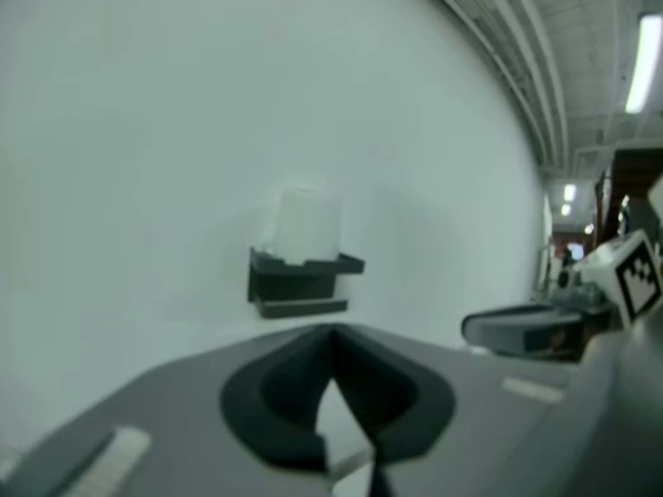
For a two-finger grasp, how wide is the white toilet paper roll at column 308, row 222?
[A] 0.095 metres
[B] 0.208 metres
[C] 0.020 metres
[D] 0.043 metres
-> A
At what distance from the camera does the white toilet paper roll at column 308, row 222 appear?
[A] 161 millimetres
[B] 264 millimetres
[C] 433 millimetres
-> B
